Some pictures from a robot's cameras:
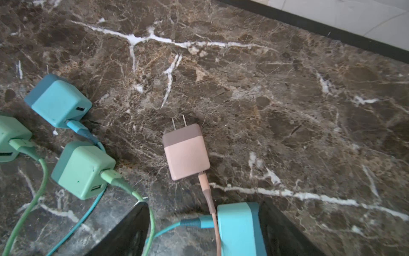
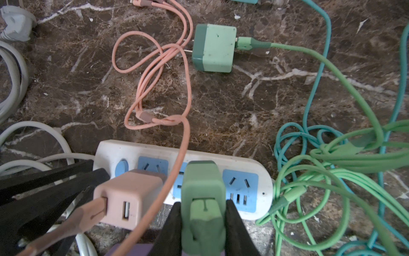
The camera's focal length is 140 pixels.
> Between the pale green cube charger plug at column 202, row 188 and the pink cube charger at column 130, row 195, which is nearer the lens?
Looks like the pale green cube charger plug.
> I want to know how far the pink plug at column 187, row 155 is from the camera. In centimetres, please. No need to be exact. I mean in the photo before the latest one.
It's roughly 15 centimetres from the lens.
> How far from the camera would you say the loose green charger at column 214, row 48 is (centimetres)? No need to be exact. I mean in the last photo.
Looks like 15 centimetres.
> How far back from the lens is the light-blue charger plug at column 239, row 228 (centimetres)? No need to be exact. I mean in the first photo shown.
13 centimetres, roughly.
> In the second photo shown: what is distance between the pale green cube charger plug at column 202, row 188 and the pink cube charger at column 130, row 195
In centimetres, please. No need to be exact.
roughly 6 centimetres
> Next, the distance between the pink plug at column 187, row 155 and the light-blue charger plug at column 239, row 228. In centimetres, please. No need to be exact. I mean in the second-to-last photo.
About 8 centimetres apart.
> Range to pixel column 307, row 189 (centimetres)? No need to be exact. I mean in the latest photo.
Close to 15 centimetres.
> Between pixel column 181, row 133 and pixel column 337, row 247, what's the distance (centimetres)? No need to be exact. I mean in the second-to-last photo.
It's about 20 centimetres.
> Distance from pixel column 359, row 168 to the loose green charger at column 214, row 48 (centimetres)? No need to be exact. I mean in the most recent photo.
They're about 15 centimetres apart.
